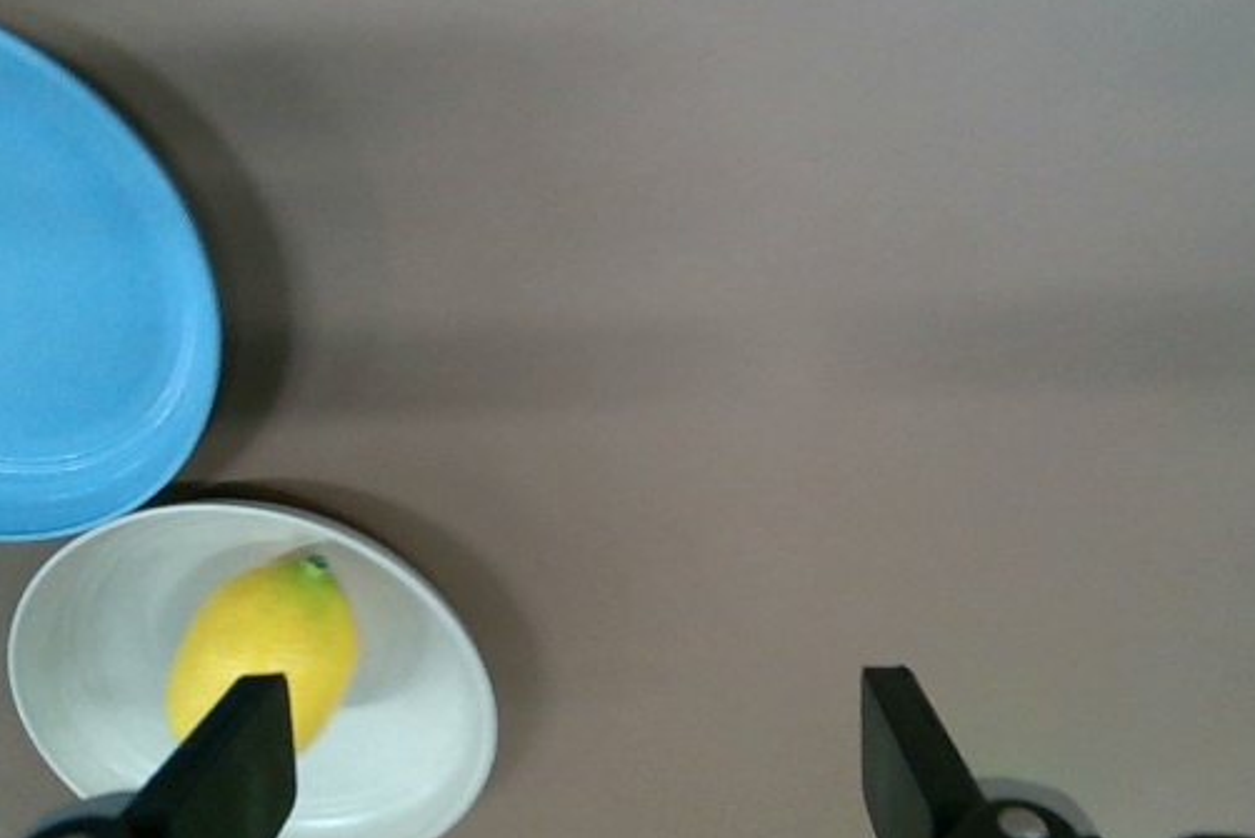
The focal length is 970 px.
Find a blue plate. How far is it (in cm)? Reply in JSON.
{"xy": [28, 316], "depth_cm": 32.3}
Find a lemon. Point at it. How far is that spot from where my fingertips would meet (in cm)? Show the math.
Where the fingertips would meet: pixel (580, 684), depth ~ 16.4 cm
Lemon: pixel (283, 616), depth ~ 34.0 cm
Forward = object depth - fingertip depth = 34.0 - 16.4 = 17.6 cm
Right of the fingertips ~ -11.6 cm
Down from the fingertips ~ 4.1 cm
Distance = sqrt(forward**2 + right**2 + down**2) = sqrt(17.6**2 + (-11.6)**2 + 4.1**2) = 21.5 cm
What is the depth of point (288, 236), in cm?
32.4
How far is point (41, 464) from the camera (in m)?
0.343
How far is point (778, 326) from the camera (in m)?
0.332
